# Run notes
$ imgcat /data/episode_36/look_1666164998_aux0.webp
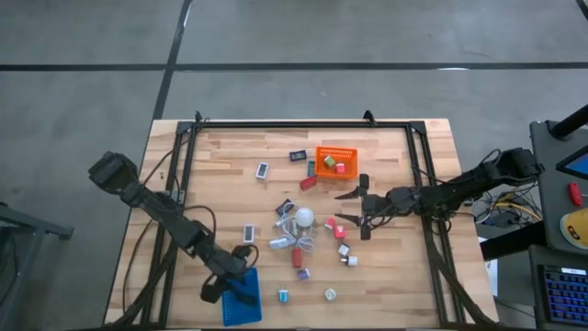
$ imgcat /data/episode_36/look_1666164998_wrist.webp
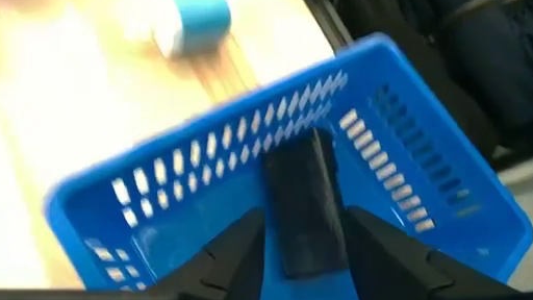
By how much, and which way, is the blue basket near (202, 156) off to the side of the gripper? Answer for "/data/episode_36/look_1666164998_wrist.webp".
left 3.8 centimetres
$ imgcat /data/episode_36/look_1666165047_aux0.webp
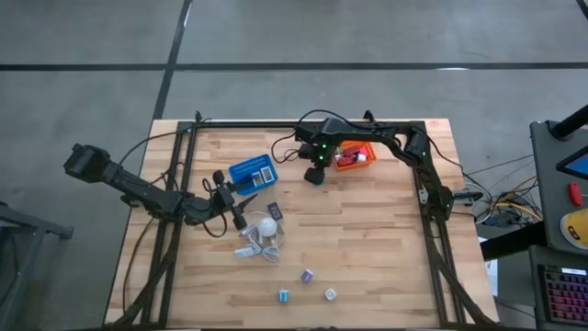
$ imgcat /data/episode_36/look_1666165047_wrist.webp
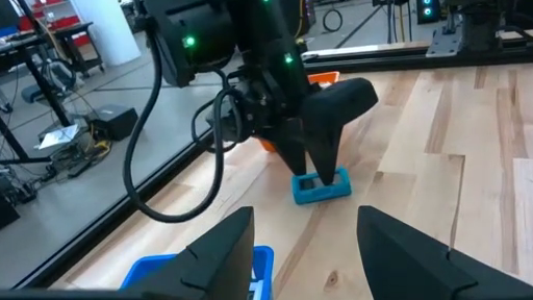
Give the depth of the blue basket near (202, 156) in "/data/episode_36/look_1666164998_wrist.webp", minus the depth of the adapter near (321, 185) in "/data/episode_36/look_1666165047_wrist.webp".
-24.4 centimetres
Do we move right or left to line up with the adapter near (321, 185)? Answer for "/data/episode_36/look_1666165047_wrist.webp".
right
